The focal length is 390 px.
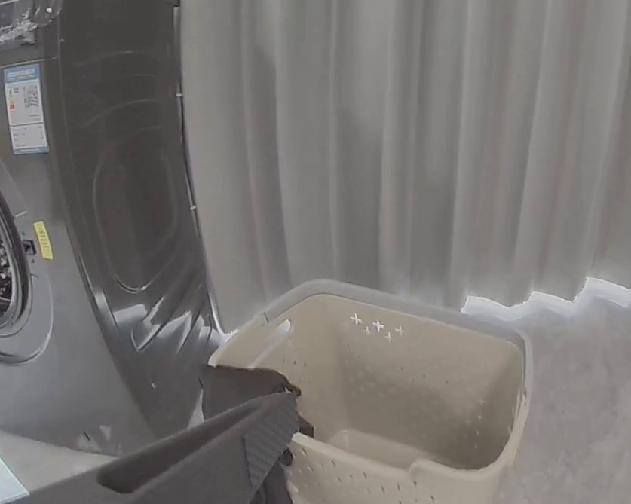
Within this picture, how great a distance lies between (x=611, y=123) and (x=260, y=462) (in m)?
1.05

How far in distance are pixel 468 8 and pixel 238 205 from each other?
2.311 ft

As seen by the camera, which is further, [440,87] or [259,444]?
[440,87]

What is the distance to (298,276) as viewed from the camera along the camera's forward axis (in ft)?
3.40

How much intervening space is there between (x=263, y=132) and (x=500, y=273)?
28.56 inches

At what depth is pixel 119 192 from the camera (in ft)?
2.14

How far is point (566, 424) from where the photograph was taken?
2.222 feet

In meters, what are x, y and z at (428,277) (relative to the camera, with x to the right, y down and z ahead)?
(0.299, 0.073, 1.040)

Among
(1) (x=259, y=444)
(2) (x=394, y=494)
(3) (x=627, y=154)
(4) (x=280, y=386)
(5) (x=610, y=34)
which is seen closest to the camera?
(1) (x=259, y=444)

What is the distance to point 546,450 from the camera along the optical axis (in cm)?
64.1

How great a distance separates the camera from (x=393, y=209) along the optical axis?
92.4 cm

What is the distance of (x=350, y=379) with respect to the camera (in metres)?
0.73

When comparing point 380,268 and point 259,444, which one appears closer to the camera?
point 259,444

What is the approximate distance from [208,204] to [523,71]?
800mm

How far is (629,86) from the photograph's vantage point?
0.73m

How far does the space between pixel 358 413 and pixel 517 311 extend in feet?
1.97

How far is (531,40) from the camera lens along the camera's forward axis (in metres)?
0.71

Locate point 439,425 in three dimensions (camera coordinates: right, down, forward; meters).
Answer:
(0.199, 0.316, 0.657)

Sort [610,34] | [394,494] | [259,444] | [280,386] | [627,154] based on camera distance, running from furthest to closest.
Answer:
1. [627,154]
2. [610,34]
3. [280,386]
4. [394,494]
5. [259,444]

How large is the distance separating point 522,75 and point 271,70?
0.57 meters

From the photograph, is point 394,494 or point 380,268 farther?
point 380,268

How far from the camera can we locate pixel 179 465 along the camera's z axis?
7.6cm

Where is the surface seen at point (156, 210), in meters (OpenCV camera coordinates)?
(-0.307, -0.072, 0.777)
